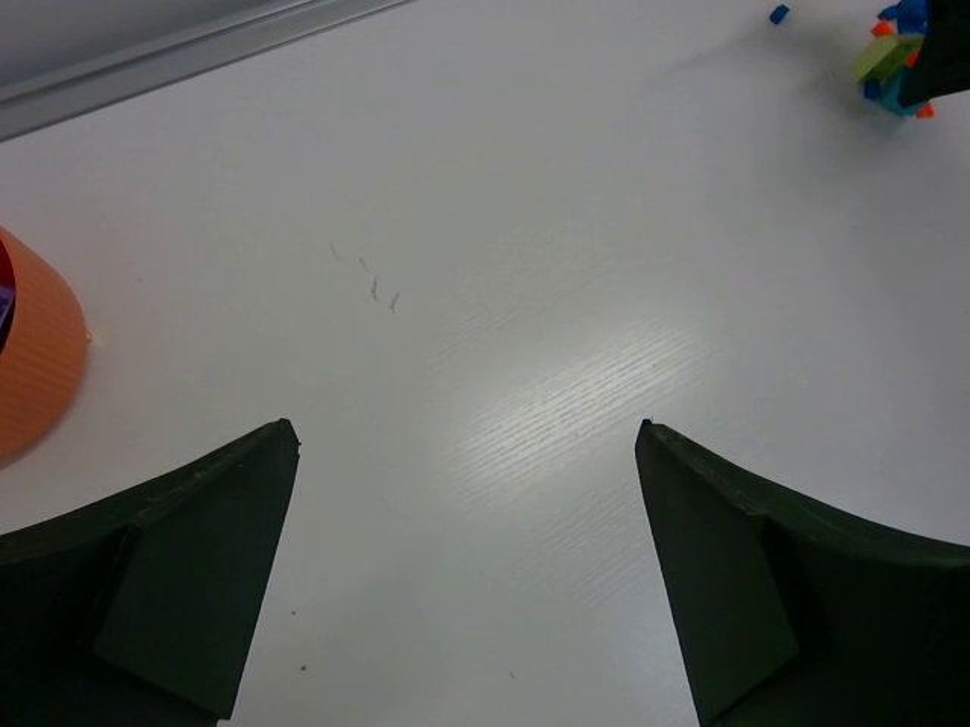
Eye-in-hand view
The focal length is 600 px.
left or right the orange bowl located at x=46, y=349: Left
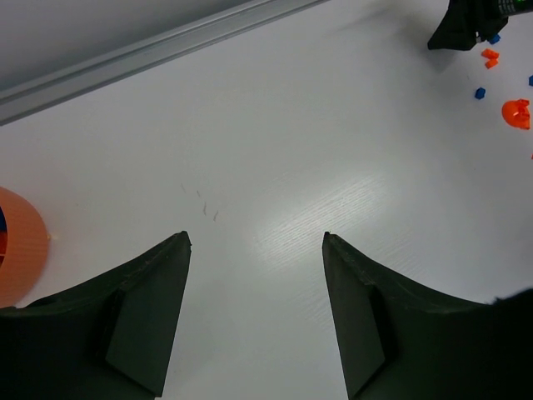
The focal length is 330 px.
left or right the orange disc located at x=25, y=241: Left
